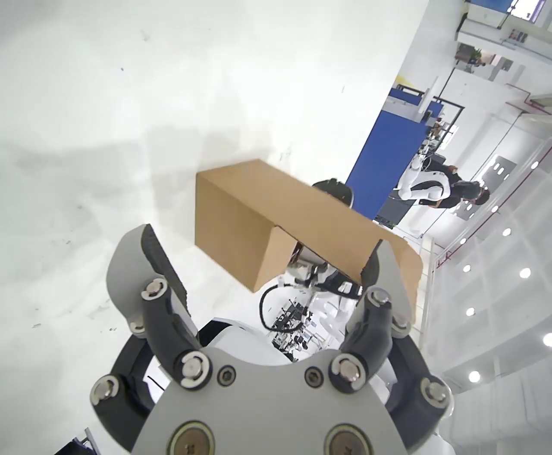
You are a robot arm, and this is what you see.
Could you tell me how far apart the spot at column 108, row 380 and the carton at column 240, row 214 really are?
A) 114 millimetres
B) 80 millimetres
A
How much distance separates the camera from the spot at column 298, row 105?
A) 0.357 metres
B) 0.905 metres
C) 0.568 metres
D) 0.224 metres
D
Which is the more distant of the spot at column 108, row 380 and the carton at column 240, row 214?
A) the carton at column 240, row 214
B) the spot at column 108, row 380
A
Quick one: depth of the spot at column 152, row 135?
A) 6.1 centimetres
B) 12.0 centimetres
B
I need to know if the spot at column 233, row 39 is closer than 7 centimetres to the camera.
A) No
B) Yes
A
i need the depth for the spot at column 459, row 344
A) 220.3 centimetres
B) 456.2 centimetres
B
